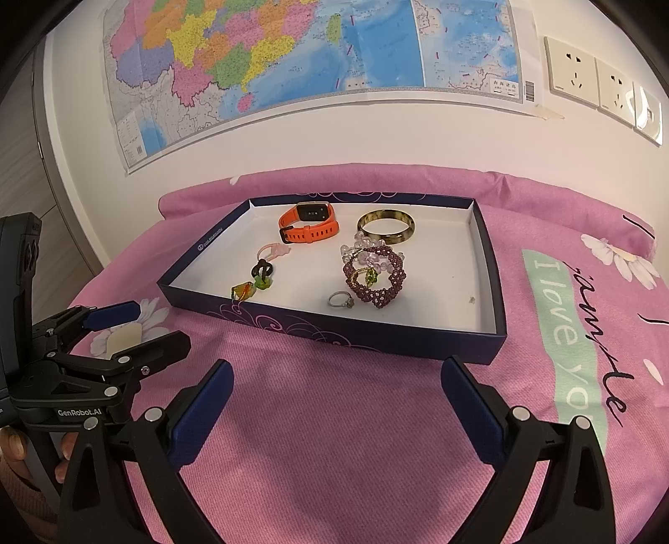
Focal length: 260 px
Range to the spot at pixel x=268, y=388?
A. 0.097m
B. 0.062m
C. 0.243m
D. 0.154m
D. 0.154m

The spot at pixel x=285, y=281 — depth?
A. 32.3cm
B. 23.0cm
B. 23.0cm

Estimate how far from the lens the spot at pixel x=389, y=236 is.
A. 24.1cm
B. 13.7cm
A. 24.1cm

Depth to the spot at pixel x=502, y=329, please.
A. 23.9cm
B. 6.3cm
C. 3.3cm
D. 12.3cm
D. 12.3cm

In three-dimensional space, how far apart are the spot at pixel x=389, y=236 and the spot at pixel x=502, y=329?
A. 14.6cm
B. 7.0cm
A. 14.6cm

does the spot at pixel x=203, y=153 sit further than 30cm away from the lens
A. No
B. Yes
B. Yes

